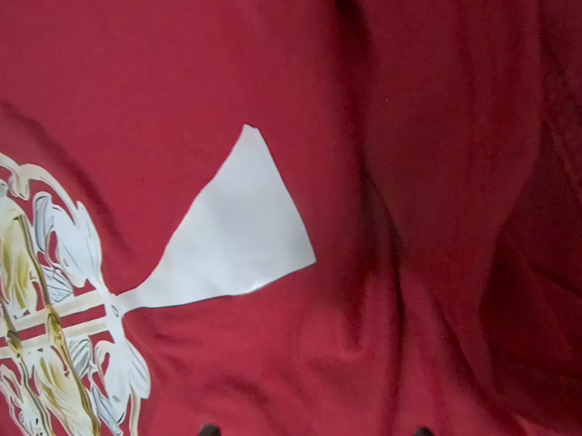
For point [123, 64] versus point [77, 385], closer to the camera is point [123, 64].
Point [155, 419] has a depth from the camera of 7 inches.
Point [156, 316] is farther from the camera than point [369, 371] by 2 inches.
